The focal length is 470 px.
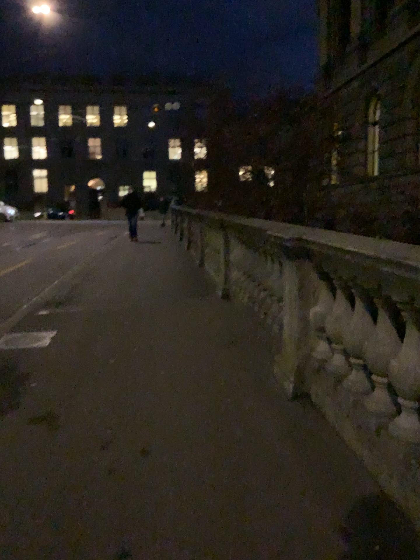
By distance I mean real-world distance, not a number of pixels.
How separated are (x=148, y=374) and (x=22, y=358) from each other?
49.7 inches

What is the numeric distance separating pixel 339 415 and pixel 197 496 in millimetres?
886

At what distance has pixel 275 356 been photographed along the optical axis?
3.50 meters

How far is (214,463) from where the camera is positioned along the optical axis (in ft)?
7.58

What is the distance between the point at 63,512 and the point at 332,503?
3.74 ft

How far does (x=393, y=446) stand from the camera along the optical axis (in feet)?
6.56

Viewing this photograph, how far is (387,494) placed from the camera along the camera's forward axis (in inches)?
76.4

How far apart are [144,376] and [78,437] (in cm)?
94

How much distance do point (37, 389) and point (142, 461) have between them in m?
1.36

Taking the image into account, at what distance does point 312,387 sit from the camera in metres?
2.93

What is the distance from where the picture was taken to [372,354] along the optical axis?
2.25 metres

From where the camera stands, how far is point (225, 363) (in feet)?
12.3

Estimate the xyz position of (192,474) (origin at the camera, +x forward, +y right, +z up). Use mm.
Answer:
(2229, -79, -954)

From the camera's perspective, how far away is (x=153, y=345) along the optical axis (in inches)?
168

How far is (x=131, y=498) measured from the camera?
2070 mm

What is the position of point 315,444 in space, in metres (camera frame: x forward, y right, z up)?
(2.44, 0.55, -0.88)

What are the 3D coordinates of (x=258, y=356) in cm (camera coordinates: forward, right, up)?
(384, 40, -68)
